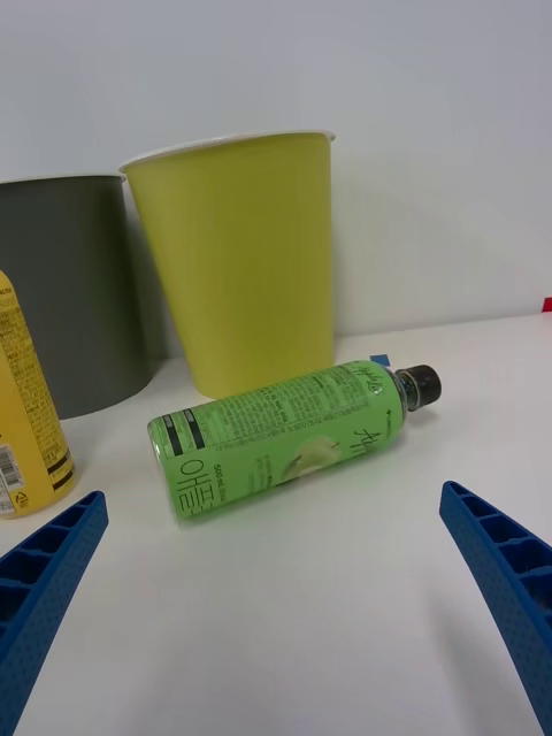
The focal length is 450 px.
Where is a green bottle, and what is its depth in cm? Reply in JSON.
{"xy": [289, 442], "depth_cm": 27.3}
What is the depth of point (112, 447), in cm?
39.1
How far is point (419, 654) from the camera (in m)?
0.179
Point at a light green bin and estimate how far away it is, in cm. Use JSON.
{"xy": [246, 266], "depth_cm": 39.1}
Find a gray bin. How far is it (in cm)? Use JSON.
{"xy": [68, 293], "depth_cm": 42.6}
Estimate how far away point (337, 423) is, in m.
0.284
